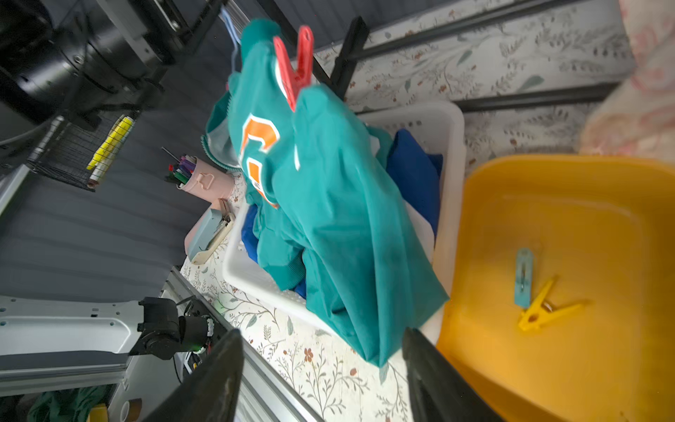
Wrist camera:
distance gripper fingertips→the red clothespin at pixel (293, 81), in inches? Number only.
6.5
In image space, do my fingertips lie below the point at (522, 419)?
No
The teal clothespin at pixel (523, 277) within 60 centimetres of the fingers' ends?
Yes
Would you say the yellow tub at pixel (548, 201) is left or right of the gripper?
right
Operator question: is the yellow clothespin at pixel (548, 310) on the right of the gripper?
Yes
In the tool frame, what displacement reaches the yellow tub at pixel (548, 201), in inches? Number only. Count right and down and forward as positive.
(9.7, 1.0, 7.0)
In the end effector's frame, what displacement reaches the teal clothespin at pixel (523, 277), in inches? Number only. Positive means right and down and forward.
(8.1, 3.4, 5.2)
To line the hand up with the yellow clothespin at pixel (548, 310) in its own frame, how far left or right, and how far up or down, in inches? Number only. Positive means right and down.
(8.6, 4.0)
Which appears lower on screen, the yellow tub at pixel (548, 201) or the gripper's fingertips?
The gripper's fingertips
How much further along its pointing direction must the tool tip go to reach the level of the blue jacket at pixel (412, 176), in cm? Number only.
16.9
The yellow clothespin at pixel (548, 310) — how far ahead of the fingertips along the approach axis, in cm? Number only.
10.6
